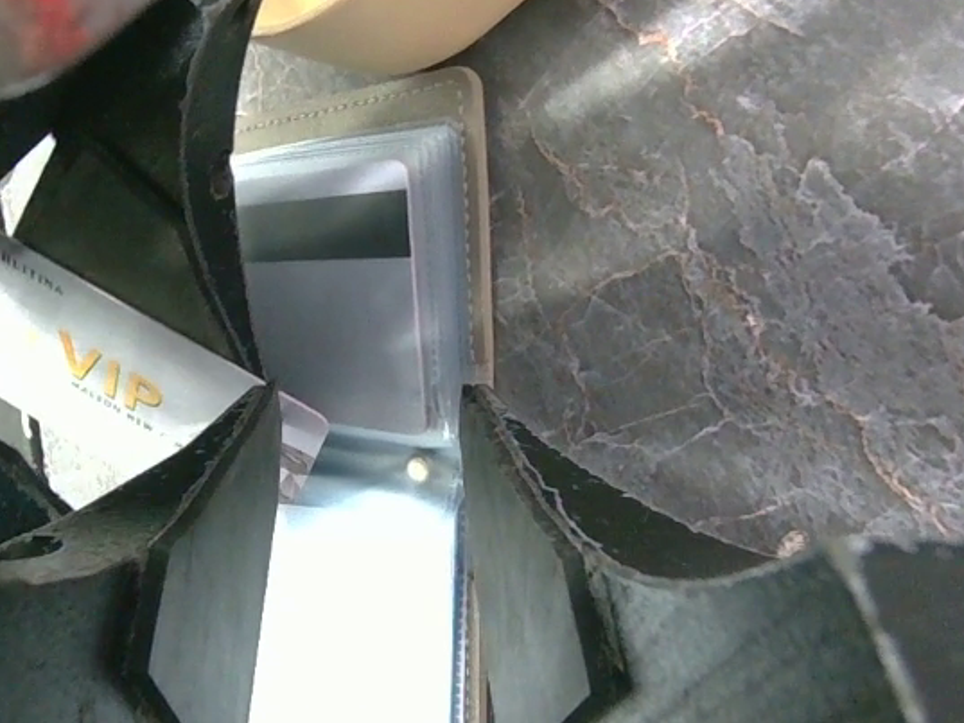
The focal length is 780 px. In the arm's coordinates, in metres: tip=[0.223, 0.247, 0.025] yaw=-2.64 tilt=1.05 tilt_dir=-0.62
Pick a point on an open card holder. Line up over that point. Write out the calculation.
Open card holder: pixel (467, 131)
Where the gripper would land: (368, 400)
Offset right in the picture ≈ 0.013 m
Offset up in the picture ≈ 0.053 m
Picture right, in the arm's axes = (cos(yaw), sin(yaw)) = (cos(-2.64), sin(-2.64)) = (-0.877, -0.481)
Picture up, in the arm's axes = (-sin(yaw), cos(yaw)) = (0.481, -0.877)
Move = offset right · picture right + offset up · picture up = 0.013 · (-0.877, -0.481) + 0.053 · (0.481, -0.877) = (0.014, -0.053) m
New position = tip + move = (0.223, 0.247) + (0.014, -0.053) = (0.237, 0.194) m
Length of the move = √(0.014² + (-0.053)²) = 0.055 m
Lined up already (within 0.02 m)? 0.055 ≥ 0.02, so no
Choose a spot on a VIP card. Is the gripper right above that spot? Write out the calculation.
VIP card: pixel (90, 374)
Where the gripper would land: (368, 400)
Offset right in the picture ≈ -0.063 m
Offset up in the picture ≈ 0.004 m
Picture right, in the arm's axes = (cos(yaw), sin(yaw)) = (cos(-2.64), sin(-2.64)) = (-0.877, -0.481)
Picture up, in the arm's axes = (-sin(yaw), cos(yaw)) = (0.481, -0.877)
Move = offset right · picture right + offset up · picture up = -0.063 · (-0.877, -0.481) + 0.004 · (0.481, -0.877) = (0.057, 0.027) m
New position = tip + move = (0.223, 0.247) + (0.057, 0.027) = (0.280, 0.274) m
Length of the move = √(0.057² + 0.027²) = 0.063 m
Lined up (within 0.02 m)? 0.063 ≥ 0.02, so no
